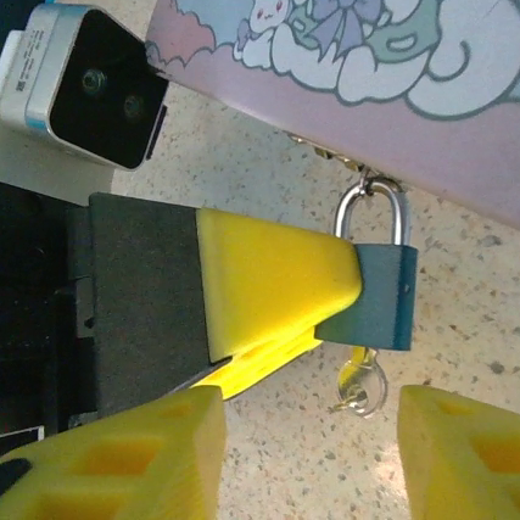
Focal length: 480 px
Comparing distances from the fingertips to the cartoon rabbit lid and to the padlock, the shorter one belongs to the padlock.
